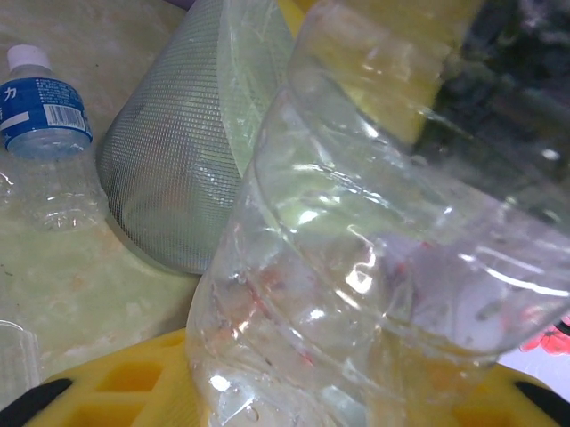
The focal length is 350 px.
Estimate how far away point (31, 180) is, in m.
0.304
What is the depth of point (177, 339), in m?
0.082
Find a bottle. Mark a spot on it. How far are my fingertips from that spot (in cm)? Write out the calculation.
Where the fingertips would meet: at (289, 322), depth ≈ 9.5 cm
Bottle: at (44, 124), depth ≈ 27.2 cm
Ahead = object depth - fingertip depth = 27.2 - 9.5 = 17.7 cm
Right of the fingertips ≈ -18.9 cm
Down from the fingertips ≈ -10.0 cm
Straight-line distance = sqrt(ahead^2 + right^2 + down^2) = sqrt(17.7^2 + (-18.9)^2 + (-10.0)^2) = 27.8 cm
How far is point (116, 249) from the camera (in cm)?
34.0
